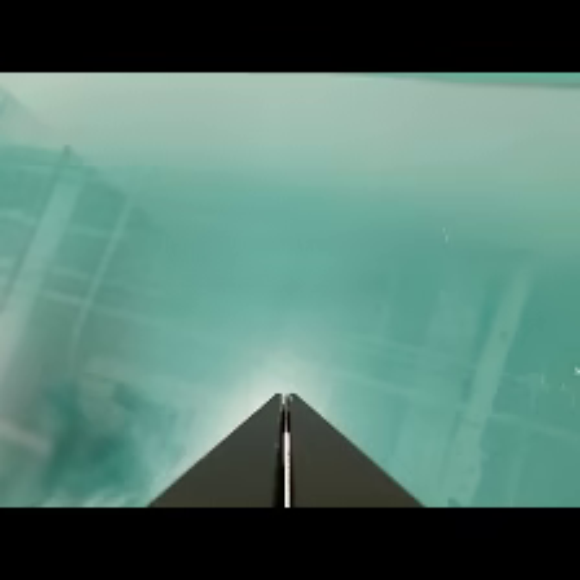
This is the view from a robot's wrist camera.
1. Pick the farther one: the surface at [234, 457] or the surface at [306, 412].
surface at [306, 412]
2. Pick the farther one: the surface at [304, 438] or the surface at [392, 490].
surface at [304, 438]
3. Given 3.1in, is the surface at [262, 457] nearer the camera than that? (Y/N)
N
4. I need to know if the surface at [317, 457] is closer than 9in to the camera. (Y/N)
Y
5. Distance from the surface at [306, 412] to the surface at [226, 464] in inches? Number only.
1.4
